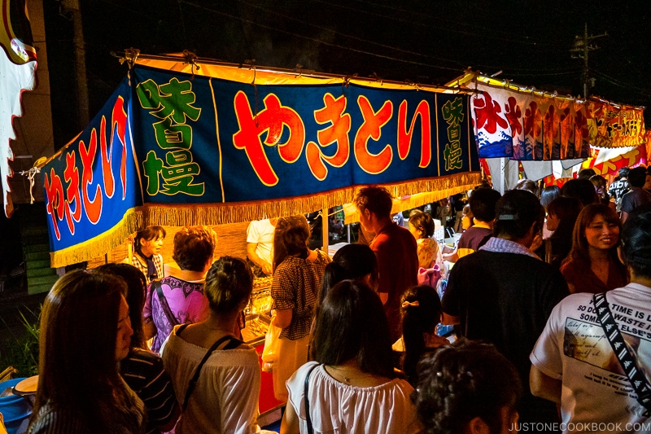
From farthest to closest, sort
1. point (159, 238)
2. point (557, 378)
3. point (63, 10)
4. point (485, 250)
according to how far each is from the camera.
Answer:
point (63, 10)
point (159, 238)
point (485, 250)
point (557, 378)

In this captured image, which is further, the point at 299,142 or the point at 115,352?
the point at 299,142

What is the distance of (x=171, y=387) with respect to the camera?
87.0 inches

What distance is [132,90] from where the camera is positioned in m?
3.17

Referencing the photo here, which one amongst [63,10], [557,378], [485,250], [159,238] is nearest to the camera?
[557,378]

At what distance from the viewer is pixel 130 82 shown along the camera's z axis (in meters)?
3.17

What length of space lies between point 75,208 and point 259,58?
1431 centimetres

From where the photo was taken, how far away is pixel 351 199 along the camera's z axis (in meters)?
4.62

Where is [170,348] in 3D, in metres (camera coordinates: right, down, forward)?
(-0.85, 0.72, 2.50)

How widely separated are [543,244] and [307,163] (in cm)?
275

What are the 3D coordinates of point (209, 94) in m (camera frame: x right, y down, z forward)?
(-0.91, -0.96, 3.59)

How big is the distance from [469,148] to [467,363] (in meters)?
4.81

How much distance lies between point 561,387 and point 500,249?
951mm

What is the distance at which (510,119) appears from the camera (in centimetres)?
691

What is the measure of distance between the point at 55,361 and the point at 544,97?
8.28 m

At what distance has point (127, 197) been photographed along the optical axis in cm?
328

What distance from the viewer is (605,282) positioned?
3.64 m

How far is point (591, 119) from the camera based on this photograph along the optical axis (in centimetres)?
1007

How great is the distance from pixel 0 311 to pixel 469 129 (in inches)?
468

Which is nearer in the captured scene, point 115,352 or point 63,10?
point 115,352

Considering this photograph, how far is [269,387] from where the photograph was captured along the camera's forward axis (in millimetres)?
4648

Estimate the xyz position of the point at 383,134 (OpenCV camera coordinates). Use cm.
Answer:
(62, -88, 489)

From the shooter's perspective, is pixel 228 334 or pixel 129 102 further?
pixel 129 102
